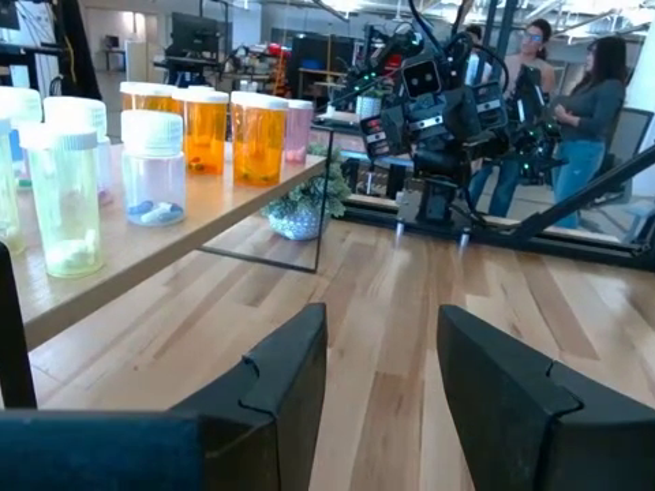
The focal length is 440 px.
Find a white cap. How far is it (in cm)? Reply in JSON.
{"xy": [150, 127], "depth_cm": 23.4}
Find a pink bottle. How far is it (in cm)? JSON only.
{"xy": [299, 117], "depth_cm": 46.6}
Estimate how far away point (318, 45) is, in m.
4.948
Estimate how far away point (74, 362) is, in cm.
35.7
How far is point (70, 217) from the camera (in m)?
0.184
